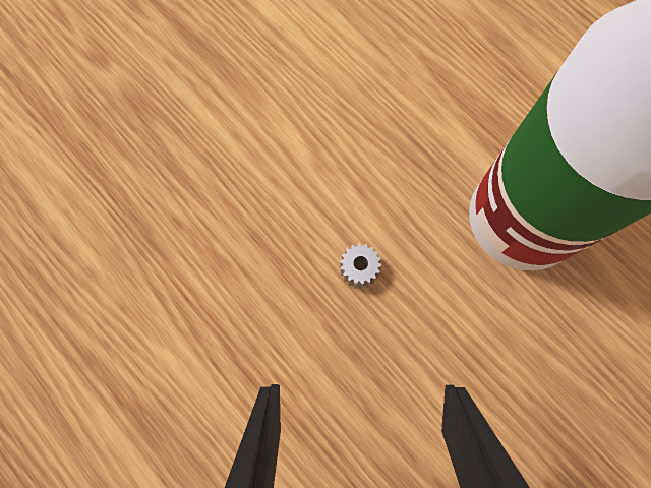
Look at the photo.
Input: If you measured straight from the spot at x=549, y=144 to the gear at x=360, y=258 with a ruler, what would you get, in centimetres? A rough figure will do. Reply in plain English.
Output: Between the spot at x=549, y=144 and the gear at x=360, y=258, the distance is 12 centimetres.
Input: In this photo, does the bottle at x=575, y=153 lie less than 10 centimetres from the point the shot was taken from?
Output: No
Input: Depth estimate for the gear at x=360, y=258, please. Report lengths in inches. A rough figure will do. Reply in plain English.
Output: The gear at x=360, y=258 sits 11 inches from the camera.
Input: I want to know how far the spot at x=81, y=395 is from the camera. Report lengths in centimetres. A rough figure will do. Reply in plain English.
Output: The distance from the camera to the spot at x=81, y=395 is 29 centimetres.
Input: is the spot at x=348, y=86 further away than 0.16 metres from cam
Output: Yes
